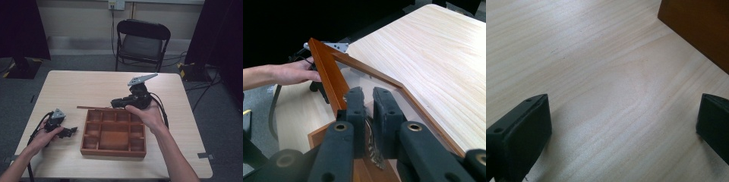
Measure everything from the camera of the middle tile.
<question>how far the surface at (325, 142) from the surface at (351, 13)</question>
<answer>116.7 cm</answer>
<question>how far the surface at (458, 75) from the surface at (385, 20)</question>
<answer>109.2 cm</answer>
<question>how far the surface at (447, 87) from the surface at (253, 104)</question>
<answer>166.7 cm</answer>
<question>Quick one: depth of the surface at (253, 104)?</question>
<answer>148.1 cm</answer>
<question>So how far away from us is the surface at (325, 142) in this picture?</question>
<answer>6.2 cm</answer>
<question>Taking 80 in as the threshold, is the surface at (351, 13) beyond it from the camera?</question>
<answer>no</answer>
